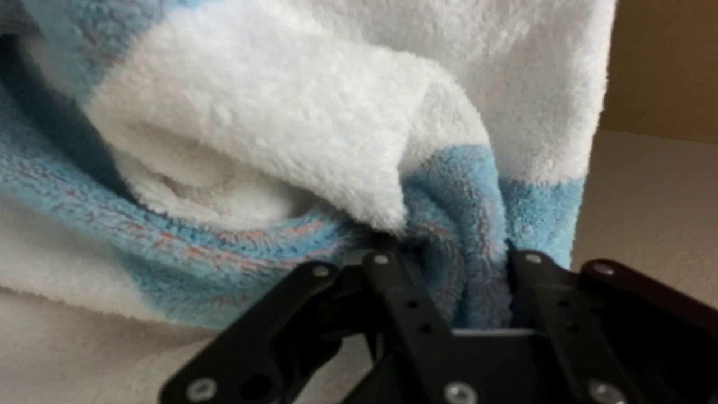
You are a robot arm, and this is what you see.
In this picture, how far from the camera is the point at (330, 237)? 143 millimetres from the camera.
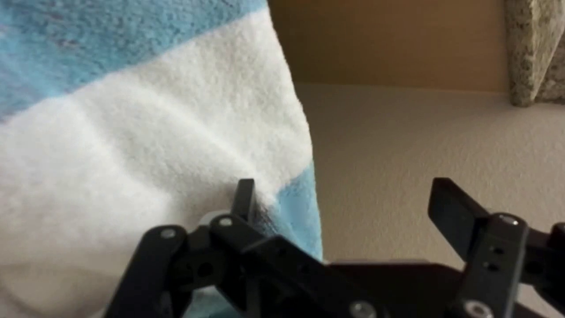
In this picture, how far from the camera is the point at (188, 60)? 149 millimetres from the camera.
